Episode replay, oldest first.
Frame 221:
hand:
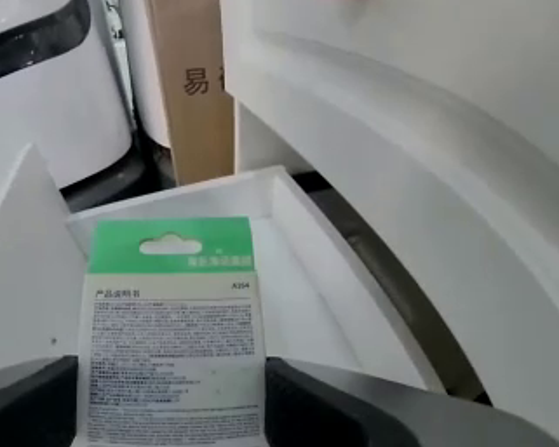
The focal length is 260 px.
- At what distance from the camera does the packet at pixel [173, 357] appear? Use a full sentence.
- The z-distance from the camera to the packet at pixel [173, 357] is 3.1 inches.
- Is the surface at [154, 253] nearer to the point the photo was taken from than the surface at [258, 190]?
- yes
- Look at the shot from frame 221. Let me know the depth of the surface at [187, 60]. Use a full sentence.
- The distance between the lens and the surface at [187, 60] is 12.9 inches.
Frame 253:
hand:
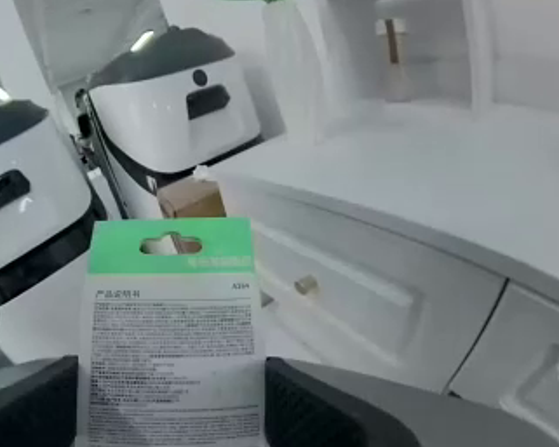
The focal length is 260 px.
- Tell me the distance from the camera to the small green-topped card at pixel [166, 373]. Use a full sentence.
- The small green-topped card at pixel [166, 373] lies at roughly 3.0 inches from the camera.
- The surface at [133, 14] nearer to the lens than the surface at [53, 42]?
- no
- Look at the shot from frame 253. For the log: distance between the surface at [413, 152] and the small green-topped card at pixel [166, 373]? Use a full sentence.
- From the surface at [413, 152] to the small green-topped card at pixel [166, 373] it is 13.9 inches.
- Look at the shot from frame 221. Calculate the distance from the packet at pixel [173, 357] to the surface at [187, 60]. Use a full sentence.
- The estimated distance from the surface at [187, 60] to the packet at pixel [173, 357] is 15.2 inches.
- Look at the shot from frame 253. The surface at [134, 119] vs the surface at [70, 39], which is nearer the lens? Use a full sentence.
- Comparing the surface at [134, 119] with the surface at [70, 39], the nearer to the camera is the surface at [134, 119].
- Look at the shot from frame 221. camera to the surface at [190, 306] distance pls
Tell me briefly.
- The surface at [190, 306] is at a depth of 3.5 inches.
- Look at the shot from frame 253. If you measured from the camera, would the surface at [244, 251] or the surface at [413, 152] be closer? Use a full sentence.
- Out of the surface at [244, 251] and the surface at [413, 152], closest to the camera is the surface at [244, 251].
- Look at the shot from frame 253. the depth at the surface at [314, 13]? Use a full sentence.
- Measured from the camera, the surface at [314, 13] is 22.6 inches away.
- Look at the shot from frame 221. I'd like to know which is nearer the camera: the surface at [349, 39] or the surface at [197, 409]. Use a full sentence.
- Looking at the surface at [349, 39] and the surface at [197, 409], the camera sits closer to the surface at [197, 409].
